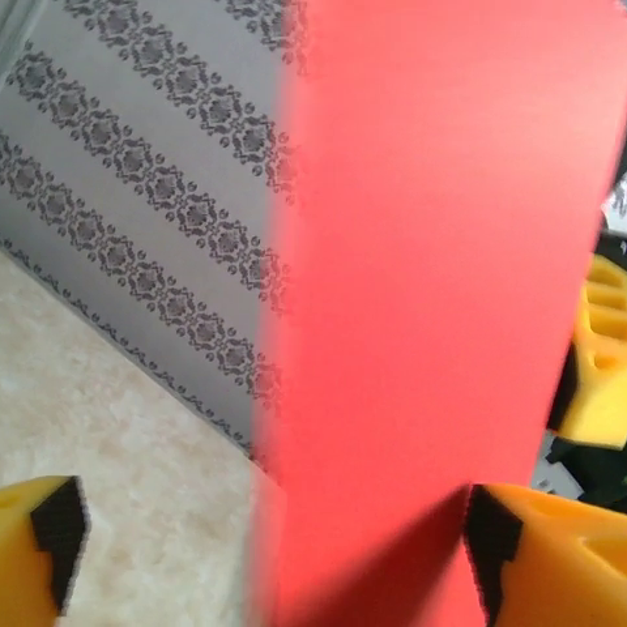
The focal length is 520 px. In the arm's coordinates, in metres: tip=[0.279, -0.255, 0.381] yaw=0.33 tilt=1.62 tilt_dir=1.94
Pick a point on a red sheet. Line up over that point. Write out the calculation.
Red sheet: at (444, 408)
Where the gripper would land: (276, 505)
Error right in the image ~ 0.009 m
Error up in the image ~ 0.000 m
Image right, in the arm's axes = (cos(yaw), sin(yaw)) = (cos(0.33), sin(0.33)) = (0.946, 0.324)
Image up, in the arm's axes = (-sin(yaw), cos(yaw)) = (-0.324, 0.946)
Move = error right * image right + error up * image up = 0.009 * (0.946, 0.324) + 0.000 * (-0.324, 0.946) = (0.009, 0.003) m
New position = tip + move = (0.279, -0.255) + (0.009, 0.003) = (0.288, -0.252) m
Distance to move = sqrt(0.009**2 + 0.003**2) = 0.009 m
Lined up already (within 0.02 m)? 0.009 < 0.02, so yes
